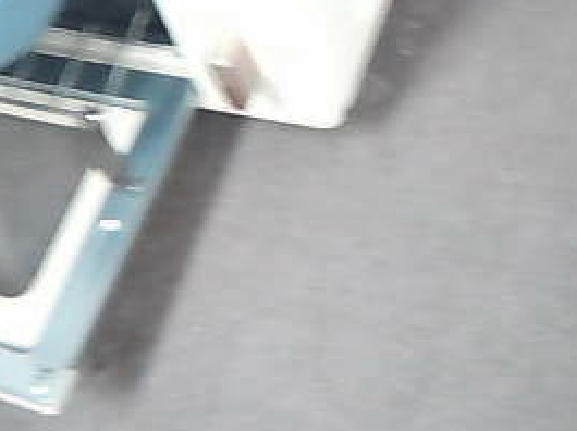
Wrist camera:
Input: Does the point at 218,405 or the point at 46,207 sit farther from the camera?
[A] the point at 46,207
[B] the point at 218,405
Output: A
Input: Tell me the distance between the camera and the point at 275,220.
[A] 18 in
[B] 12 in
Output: A
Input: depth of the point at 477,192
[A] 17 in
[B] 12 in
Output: A
